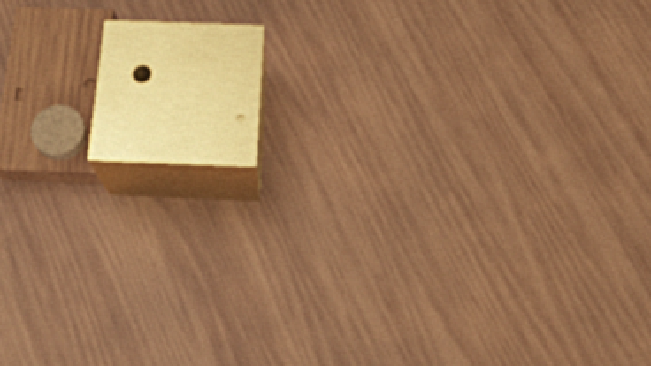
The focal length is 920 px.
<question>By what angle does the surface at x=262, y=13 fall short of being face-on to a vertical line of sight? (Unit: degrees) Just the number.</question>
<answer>0</answer>
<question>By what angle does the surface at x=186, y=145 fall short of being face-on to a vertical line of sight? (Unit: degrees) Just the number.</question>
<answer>0</answer>
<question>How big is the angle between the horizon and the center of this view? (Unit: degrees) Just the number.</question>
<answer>72</answer>
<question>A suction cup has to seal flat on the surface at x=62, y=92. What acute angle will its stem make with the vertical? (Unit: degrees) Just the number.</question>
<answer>0</answer>
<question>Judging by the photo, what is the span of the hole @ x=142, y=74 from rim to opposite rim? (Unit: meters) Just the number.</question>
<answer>0.013</answer>
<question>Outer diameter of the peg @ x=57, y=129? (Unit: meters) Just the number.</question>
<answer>0.035</answer>
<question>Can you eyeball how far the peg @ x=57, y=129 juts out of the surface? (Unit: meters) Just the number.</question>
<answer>0.011</answer>
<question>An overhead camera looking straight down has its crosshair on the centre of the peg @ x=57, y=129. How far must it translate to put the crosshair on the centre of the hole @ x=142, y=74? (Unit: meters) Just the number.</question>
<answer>0.064</answer>
